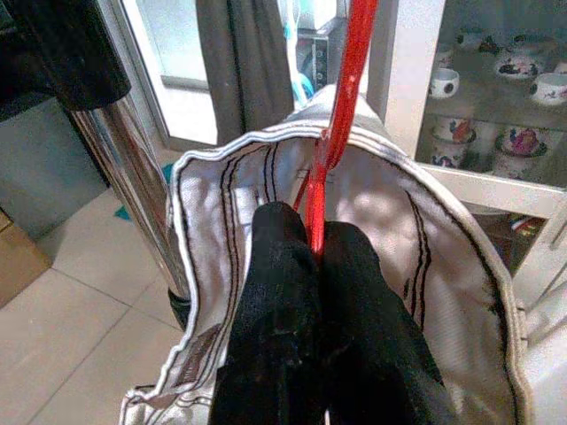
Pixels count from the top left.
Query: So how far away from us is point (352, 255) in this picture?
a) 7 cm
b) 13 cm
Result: a
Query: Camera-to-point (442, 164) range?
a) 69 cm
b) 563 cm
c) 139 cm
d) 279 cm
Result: a
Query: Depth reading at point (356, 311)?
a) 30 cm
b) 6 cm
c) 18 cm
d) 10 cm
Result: b
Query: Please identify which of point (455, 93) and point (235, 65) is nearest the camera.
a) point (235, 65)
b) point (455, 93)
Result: b
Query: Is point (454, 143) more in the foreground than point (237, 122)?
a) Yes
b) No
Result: a
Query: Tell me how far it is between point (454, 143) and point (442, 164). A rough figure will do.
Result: 4 cm.
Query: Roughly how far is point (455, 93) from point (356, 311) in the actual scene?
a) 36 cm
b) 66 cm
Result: b
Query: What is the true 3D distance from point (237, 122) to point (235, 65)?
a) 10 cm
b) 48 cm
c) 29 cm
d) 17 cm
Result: d
